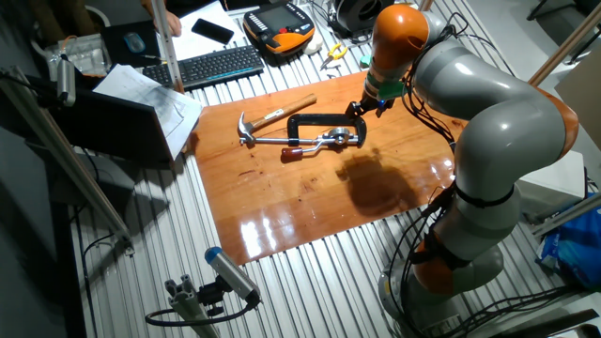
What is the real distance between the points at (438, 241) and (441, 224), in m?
0.038
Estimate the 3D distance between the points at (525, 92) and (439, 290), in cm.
46.5
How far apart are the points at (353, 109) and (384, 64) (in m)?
0.218
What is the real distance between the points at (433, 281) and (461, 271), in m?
0.067
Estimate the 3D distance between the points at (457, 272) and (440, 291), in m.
0.070
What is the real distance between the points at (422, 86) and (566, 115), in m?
0.269
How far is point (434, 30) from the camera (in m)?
1.001
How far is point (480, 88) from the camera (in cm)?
81.2
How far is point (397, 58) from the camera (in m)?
1.005
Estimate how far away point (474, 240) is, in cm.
87.3
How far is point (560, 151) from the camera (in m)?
0.722
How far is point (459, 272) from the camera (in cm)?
92.4
